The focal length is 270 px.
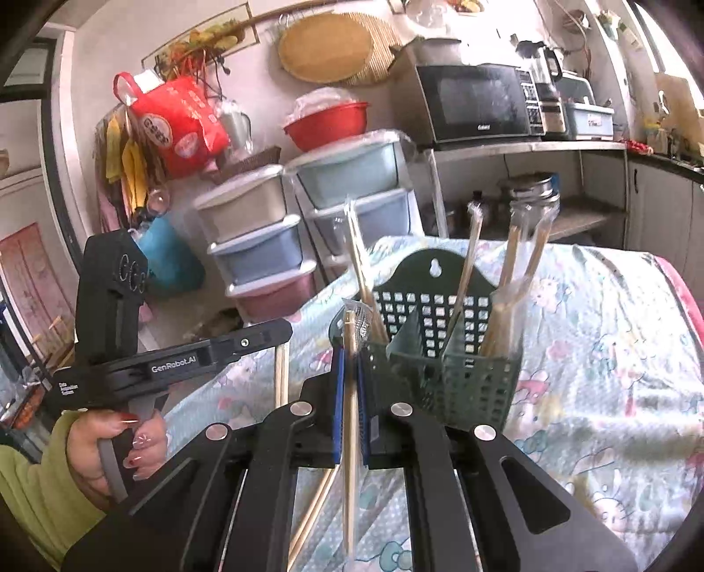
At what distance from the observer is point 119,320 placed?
0.406 feet

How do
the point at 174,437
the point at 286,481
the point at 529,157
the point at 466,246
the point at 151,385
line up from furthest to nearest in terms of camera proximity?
the point at 529,157, the point at 466,246, the point at 174,437, the point at 151,385, the point at 286,481

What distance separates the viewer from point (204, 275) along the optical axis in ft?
3.698

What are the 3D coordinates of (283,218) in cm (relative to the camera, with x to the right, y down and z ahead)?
(-20.4, -21.7, 79.8)

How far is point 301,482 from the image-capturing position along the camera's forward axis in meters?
0.220

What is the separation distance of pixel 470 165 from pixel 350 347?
1.197m

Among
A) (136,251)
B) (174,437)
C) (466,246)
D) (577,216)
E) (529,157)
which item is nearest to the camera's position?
(136,251)

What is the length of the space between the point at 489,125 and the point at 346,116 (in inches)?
17.59

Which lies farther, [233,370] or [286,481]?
[233,370]

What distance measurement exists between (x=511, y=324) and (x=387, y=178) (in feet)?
2.333

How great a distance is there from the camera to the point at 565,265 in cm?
39.0

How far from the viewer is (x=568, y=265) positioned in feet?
1.265

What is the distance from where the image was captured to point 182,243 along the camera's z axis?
1.029m

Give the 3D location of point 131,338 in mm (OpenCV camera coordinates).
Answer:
(-155, 35, 143)

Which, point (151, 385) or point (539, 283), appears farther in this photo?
point (539, 283)

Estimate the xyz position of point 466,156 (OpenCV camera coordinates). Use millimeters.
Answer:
(339, -385, 662)

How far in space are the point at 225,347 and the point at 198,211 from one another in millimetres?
784

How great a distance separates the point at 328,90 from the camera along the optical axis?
0.718m

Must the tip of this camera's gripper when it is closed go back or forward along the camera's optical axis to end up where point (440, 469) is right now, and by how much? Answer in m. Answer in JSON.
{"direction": "back", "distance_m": 0.077}

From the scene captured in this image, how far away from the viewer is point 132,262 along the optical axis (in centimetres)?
14.4

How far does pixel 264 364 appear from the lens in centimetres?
41.3

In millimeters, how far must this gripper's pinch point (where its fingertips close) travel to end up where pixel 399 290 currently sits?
158

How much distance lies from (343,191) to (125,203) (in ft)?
3.142

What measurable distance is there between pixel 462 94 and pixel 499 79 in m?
0.179

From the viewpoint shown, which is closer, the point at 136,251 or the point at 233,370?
the point at 136,251

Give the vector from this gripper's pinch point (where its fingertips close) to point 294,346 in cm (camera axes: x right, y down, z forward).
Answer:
(-9.2, 5.7, 30.8)

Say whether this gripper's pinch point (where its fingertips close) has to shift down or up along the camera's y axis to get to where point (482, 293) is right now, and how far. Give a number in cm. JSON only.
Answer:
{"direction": "up", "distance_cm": 3.3}
